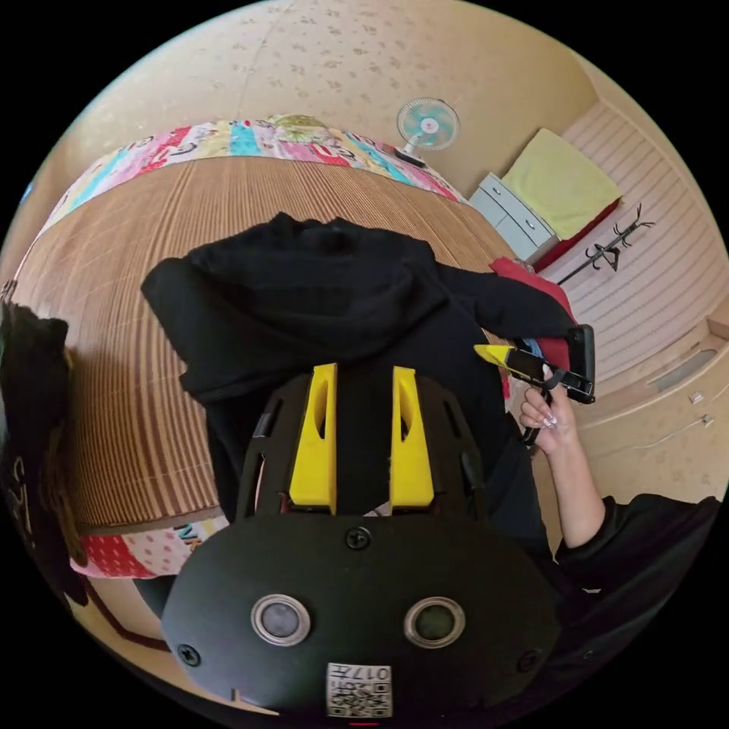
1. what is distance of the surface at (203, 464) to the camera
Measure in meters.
Approx. 0.169 meters
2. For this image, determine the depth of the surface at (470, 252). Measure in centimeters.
Approx. 64.7 centimeters
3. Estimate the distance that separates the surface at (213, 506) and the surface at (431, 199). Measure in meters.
Approx. 1.168 meters
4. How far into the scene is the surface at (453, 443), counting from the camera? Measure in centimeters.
Approx. 7.9 centimeters
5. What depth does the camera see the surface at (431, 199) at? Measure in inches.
Approx. 29.4 inches
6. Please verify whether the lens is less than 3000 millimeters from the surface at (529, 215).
Yes
